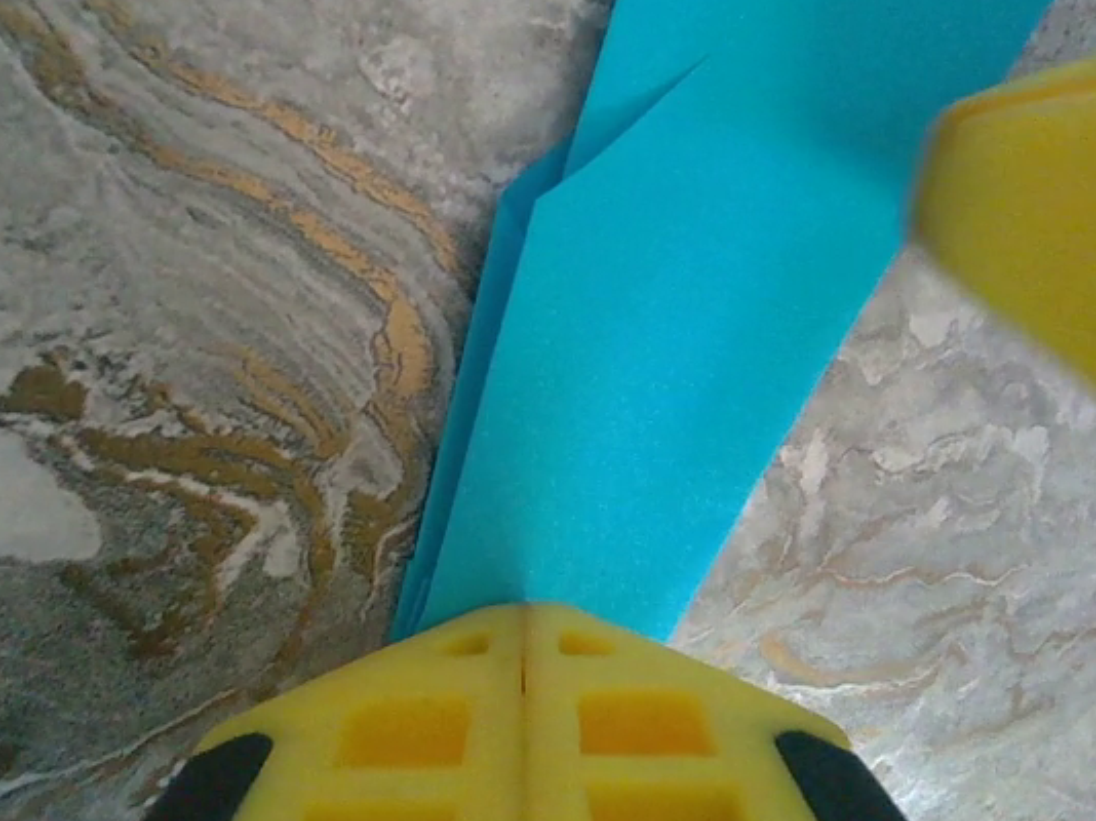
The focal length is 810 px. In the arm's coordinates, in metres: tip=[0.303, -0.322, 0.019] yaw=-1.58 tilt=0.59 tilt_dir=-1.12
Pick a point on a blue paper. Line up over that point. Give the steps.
Blue paper: pixel (809, 3)
Spot straight below the gripper: (508, 641)
Error right in the image: about 0.038 m
Error up in the image: about 0.073 m
Image right, in the arm's axes = (cos(yaw), sin(yaw)) = (cos(-1.58), sin(-1.58)) = (-0.009, -1.000)
Image up, in the arm's axes = (-sin(yaw), cos(yaw)) = (1.000, -0.009)
Move = error right * image right + error up * image up = 0.038 * (-0.009, -1.000) + 0.073 * (1.000, -0.009) = (0.073, -0.039) m
Target = tip + move = (0.303, -0.322) + (0.073, -0.039) = (0.376, -0.361) m
Distance to move = sqrt(0.073^2 + (-0.039)^2) = 0.083 m
Lined up to begin with (within 0.02 m)? 0.083 >= 0.02, so no
